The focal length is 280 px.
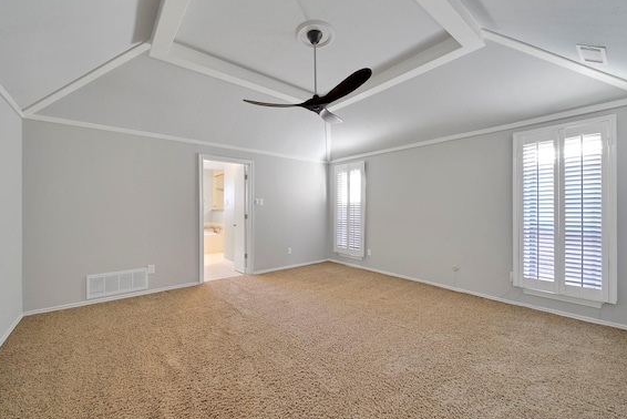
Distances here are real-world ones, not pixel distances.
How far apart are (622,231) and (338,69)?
3.51 meters

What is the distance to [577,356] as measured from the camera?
8.25 ft

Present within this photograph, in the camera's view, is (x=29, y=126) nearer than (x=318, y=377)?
No

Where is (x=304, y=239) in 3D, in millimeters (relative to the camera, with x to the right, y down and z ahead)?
(-212, 660, 6096)

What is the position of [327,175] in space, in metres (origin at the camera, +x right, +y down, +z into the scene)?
(0.31, -0.78, 6.49)

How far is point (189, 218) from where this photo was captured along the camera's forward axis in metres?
4.49

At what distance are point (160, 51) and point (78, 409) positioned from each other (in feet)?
9.86

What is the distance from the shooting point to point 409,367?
2309 mm

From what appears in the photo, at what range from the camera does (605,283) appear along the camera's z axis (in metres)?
3.07

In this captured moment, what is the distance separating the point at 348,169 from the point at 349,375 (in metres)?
4.43

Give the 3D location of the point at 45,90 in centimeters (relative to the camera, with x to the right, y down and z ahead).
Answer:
(-280, -124, 289)

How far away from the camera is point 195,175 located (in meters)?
4.52

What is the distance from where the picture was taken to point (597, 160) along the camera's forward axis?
10.2 feet

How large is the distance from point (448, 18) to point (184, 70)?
2772mm

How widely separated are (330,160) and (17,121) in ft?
16.3

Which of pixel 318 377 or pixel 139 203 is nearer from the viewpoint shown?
pixel 318 377

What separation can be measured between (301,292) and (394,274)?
195cm

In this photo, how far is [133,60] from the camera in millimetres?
2979

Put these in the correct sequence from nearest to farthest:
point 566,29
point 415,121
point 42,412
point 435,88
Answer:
point 42,412
point 566,29
point 435,88
point 415,121

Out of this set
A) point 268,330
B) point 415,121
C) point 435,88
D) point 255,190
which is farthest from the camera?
point 255,190

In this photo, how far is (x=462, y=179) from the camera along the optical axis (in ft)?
14.2

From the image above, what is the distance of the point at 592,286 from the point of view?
10.3ft

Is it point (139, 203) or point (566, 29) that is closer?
point (566, 29)
